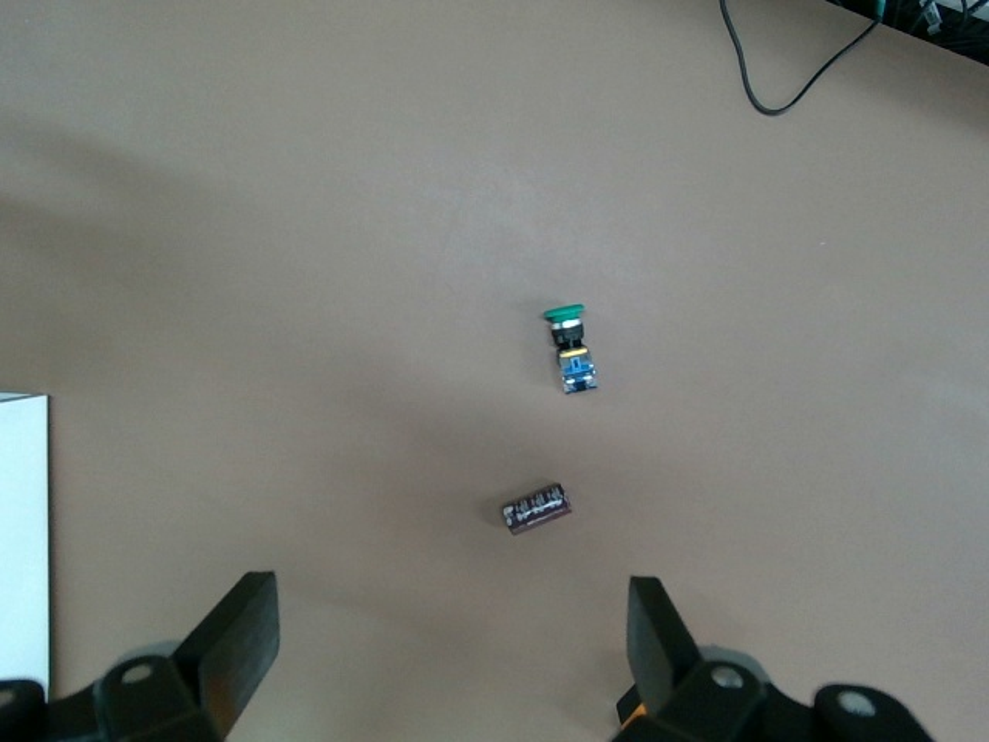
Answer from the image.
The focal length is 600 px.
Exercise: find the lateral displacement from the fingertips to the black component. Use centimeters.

4.9 centimeters to the right

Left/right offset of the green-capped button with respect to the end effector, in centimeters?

7.4 centimeters to the right

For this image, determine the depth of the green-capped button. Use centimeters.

54.1 centimeters

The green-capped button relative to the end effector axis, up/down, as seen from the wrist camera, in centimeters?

5.9 centimeters up

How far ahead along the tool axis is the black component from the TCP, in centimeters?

38.9 centimeters

